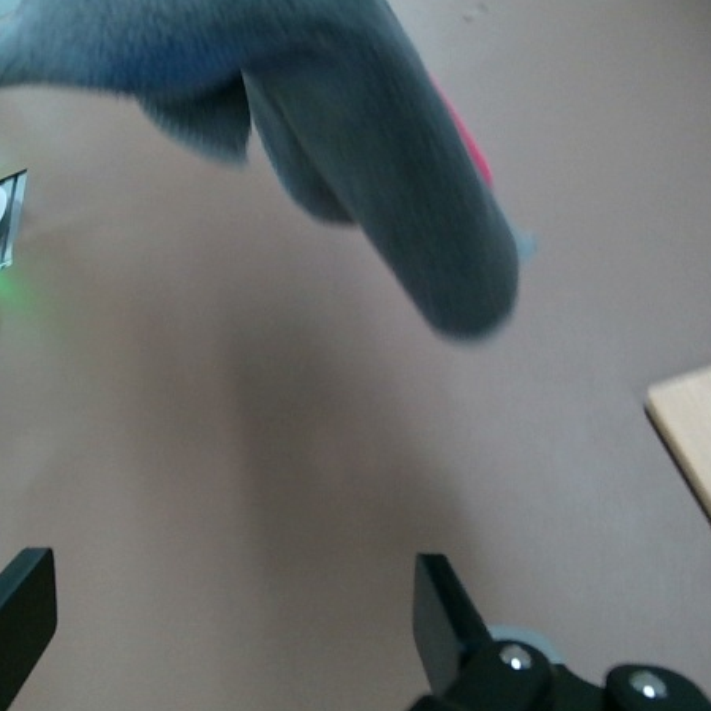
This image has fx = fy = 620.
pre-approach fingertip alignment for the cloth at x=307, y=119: Right by 0.020 m, up by 0.129 m.
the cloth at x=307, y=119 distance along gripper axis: 0.055 m.
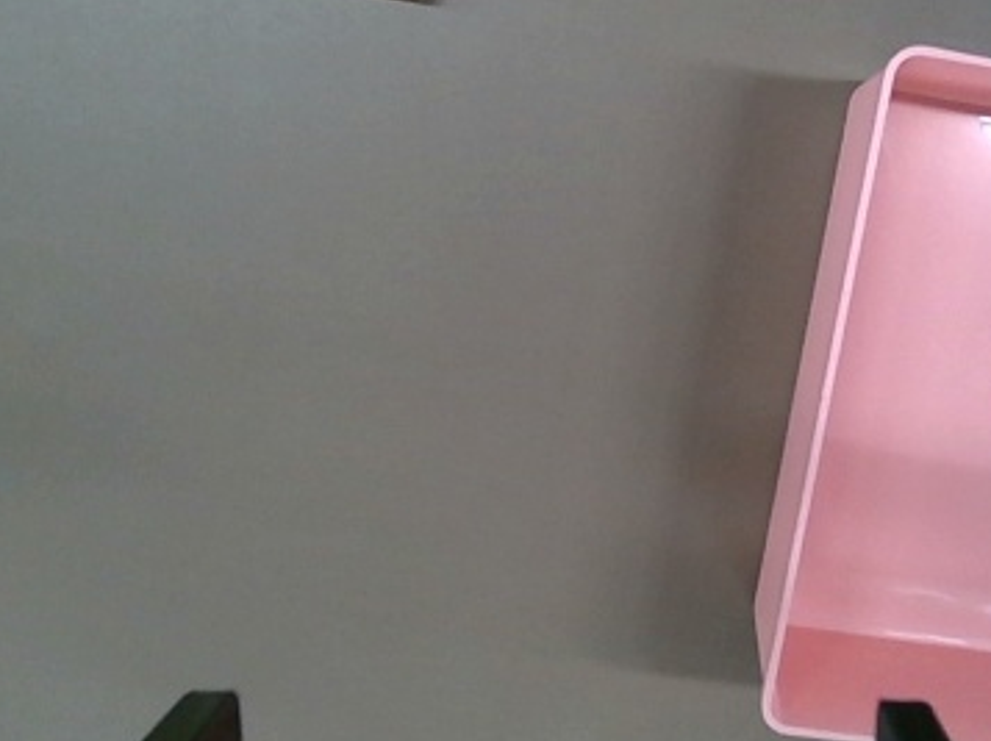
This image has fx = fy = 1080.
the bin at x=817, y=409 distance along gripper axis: 0.333 m.
